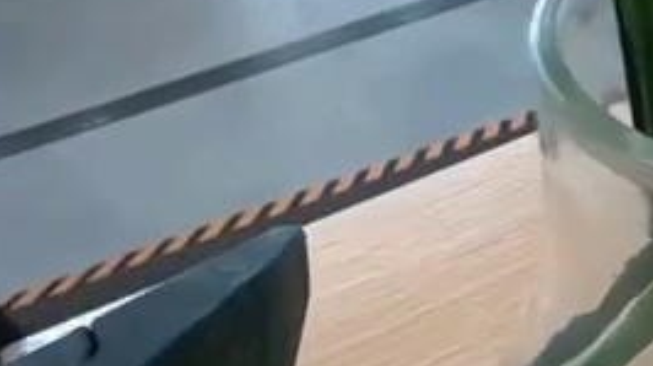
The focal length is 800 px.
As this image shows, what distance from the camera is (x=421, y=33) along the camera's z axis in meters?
1.932

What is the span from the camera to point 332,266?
0.801ft

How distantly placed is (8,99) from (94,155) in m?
0.300

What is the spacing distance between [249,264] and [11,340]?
0.552 feet

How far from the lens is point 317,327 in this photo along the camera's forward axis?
0.760 feet

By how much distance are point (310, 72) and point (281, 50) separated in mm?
109

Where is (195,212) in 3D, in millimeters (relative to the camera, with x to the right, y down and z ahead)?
(-247, 55, 1667)

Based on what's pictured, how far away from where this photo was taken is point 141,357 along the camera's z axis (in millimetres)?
75

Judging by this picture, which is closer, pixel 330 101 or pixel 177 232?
pixel 177 232

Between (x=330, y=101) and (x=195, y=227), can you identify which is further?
(x=330, y=101)

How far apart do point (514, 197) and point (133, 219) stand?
1490 millimetres

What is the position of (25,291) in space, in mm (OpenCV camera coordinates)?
(-529, 192, 1605)

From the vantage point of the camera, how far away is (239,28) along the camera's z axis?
2032 millimetres

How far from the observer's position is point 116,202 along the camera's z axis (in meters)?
1.714

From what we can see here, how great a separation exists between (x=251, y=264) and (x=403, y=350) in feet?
0.438

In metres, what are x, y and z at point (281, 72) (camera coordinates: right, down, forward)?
(-0.097, -0.259, 1.909)

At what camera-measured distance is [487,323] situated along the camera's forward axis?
8.75 inches

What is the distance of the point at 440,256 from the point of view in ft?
0.788

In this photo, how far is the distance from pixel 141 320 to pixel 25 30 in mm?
2201

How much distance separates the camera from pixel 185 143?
1.798m
